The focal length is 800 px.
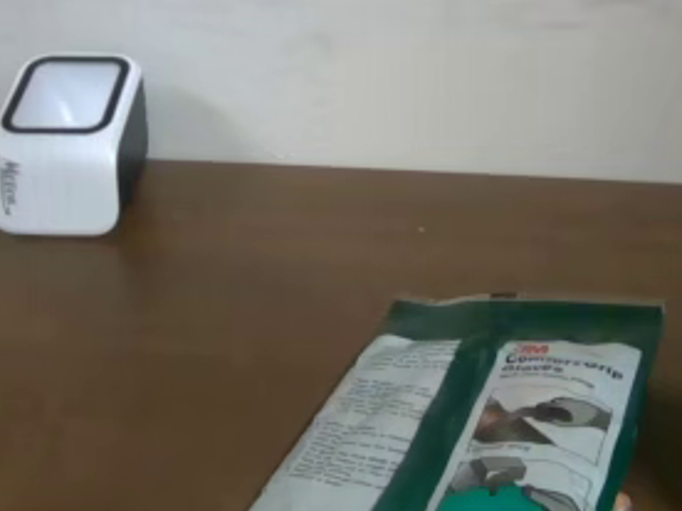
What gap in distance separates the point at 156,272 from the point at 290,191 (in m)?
0.143

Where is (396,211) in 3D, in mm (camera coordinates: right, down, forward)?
(39, -31, 566)

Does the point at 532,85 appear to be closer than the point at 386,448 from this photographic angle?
No

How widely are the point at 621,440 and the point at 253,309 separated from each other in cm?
21.6

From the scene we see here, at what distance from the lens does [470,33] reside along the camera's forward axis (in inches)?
22.64

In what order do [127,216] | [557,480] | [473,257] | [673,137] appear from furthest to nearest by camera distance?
[673,137] > [127,216] > [473,257] > [557,480]

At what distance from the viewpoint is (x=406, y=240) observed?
0.525 m

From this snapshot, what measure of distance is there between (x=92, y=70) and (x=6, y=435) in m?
0.296

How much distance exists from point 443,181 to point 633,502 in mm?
325

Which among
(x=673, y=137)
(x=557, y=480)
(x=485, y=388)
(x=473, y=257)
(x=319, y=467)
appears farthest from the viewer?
(x=673, y=137)

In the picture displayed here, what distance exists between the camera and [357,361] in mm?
398

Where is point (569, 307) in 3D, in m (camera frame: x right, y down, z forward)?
(0.114, 0.026, 0.402)

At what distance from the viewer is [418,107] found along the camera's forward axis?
1.985ft

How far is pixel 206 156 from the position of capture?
25.29 inches

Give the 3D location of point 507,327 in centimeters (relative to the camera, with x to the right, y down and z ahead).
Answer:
(8.2, 3.5, 39.5)

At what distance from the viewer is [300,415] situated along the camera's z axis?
37.3 centimetres

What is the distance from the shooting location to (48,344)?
421 millimetres

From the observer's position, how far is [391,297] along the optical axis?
466 millimetres

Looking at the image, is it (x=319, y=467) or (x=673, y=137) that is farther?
(x=673, y=137)

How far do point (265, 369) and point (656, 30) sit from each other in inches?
14.48

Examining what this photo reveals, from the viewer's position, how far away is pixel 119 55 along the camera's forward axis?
22.60 inches

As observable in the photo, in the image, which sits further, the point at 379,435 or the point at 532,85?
the point at 532,85

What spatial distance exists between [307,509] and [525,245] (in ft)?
0.913
